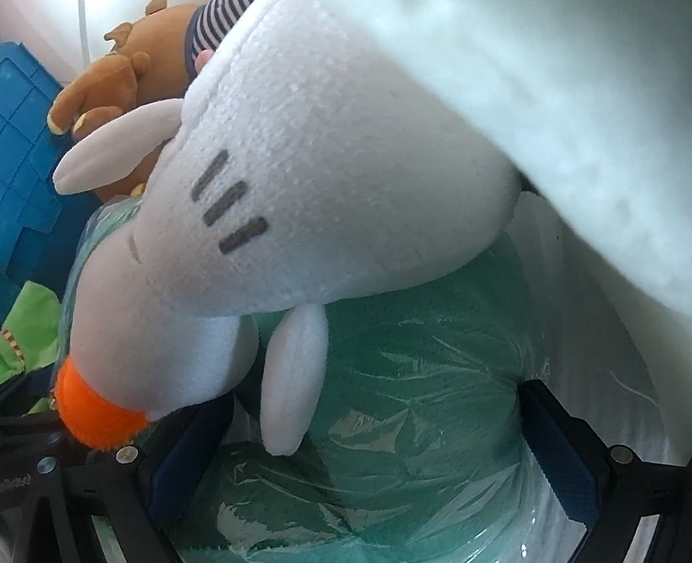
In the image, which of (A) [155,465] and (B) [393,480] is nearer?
(A) [155,465]

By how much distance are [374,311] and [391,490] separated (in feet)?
0.194

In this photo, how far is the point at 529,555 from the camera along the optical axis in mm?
87

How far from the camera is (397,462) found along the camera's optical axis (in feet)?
0.308

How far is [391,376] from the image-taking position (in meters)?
0.103

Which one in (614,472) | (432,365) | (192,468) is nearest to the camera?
(614,472)

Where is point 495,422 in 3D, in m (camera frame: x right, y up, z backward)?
(0.047, -0.046, -0.095)

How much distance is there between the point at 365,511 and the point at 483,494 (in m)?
0.039

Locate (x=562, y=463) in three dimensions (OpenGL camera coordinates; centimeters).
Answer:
(5.7, -4.9, -6.8)

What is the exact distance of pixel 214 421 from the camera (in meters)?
0.097

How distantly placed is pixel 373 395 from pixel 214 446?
56 millimetres

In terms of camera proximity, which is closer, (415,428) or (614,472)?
(614,472)

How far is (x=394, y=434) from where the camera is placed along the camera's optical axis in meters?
0.097

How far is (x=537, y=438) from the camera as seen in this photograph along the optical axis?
0.276 feet

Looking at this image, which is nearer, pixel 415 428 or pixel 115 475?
pixel 115 475

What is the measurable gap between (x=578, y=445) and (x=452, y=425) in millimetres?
41

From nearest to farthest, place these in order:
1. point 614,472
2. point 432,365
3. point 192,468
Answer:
point 614,472
point 192,468
point 432,365

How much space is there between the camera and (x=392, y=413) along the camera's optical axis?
99 millimetres

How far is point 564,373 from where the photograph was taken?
0.384ft

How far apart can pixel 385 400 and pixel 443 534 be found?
2.05 inches

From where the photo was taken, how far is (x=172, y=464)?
70 mm

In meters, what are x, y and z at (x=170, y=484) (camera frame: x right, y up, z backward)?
(-0.047, -0.051, -0.067)
